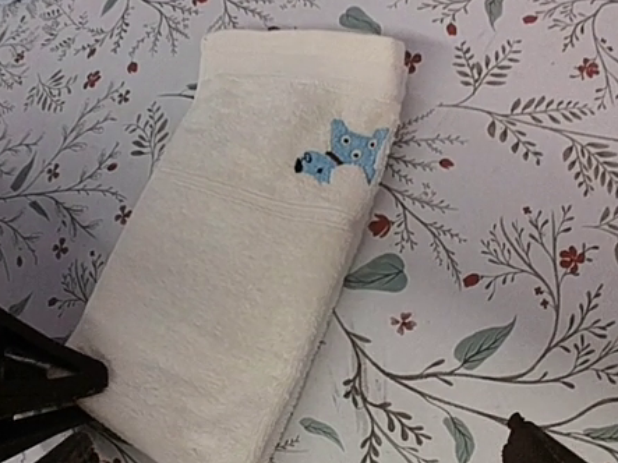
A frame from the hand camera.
**Question:** Can you measure the small blue dog motif at x=343, y=155 to the spot at pixel x=604, y=21?
[1] 4.3 inches
[2] 7.4 inches
[3] 12.7 inches
[4] 22.0 inches
**Answer:** 2

**Question:** How far is the folded cream towel at x=254, y=290 from where the picture was taken?
[1] 8.9 inches
[2] 20.1 inches
[3] 5.9 inches
[4] 13.4 inches
**Answer:** 1

**Question:** i need the depth for the spot at pixel x=604, y=21
[1] 3.5 inches
[2] 5.7 inches
[3] 9.2 inches
**Answer:** 3

**Question:** Give me the depth of the small blue dog motif at x=343, y=155.
[1] 14.2 inches
[2] 33.5 inches
[3] 9.3 inches
[4] 21.8 inches
**Answer:** 3

**Question:** Which object has the greater depth, the spot at pixel x=158, y=77 or the spot at pixel x=484, y=27?
[1] the spot at pixel x=158, y=77
[2] the spot at pixel x=484, y=27
**Answer:** 1

**Question:** which is nearer, the spot at pixel x=613, y=113 or the spot at pixel x=156, y=168
[1] the spot at pixel x=613, y=113
[2] the spot at pixel x=156, y=168
**Answer:** 1

